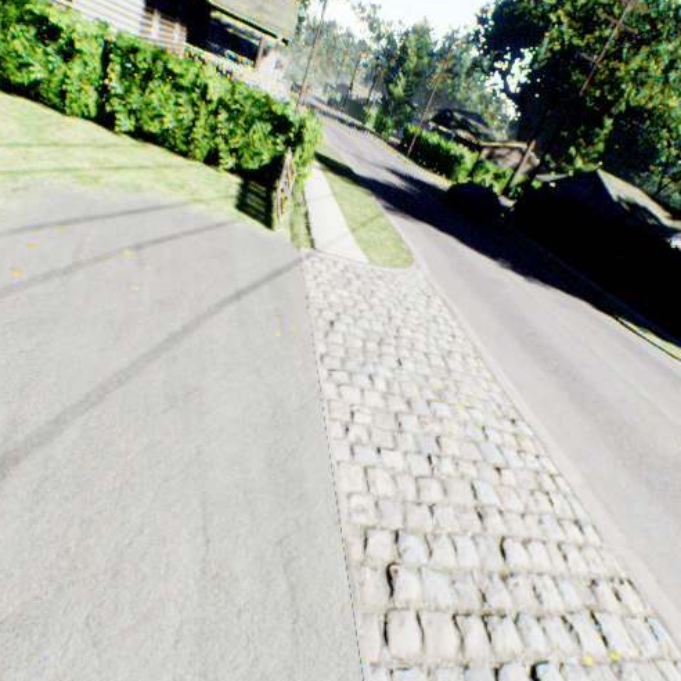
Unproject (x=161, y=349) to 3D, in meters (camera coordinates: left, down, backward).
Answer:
(1.98, 0.11, -5.01)

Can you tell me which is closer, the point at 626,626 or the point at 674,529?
the point at 626,626

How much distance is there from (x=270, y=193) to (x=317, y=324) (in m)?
7.40

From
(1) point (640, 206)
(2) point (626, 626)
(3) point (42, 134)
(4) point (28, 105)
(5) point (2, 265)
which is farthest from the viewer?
(1) point (640, 206)

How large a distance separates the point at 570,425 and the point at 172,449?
6139 millimetres

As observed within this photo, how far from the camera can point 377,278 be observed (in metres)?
9.69

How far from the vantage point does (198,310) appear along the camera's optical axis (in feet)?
19.7

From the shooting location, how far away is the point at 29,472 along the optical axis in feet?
10.7

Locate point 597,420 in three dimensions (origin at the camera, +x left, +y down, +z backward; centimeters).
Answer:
(-457, 143, -762)

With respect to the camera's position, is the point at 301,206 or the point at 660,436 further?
the point at 301,206

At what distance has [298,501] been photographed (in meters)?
3.84

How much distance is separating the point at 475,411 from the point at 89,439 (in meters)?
4.69

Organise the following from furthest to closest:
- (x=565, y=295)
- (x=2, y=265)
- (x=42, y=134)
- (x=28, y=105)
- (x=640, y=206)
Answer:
(x=640, y=206) > (x=565, y=295) > (x=28, y=105) > (x=42, y=134) > (x=2, y=265)

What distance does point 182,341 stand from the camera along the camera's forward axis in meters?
5.28

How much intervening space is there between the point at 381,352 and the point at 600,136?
84.0 metres

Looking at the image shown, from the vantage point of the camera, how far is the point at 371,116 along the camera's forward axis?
79.6 meters

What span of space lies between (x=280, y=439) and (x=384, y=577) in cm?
164

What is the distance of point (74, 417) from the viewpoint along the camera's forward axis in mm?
3808

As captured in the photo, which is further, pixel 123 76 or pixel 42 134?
pixel 123 76

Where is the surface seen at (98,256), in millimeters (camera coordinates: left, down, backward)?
(3296, -1132, -6285)

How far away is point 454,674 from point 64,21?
46.5 ft

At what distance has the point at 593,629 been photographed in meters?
3.66

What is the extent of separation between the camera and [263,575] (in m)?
3.17
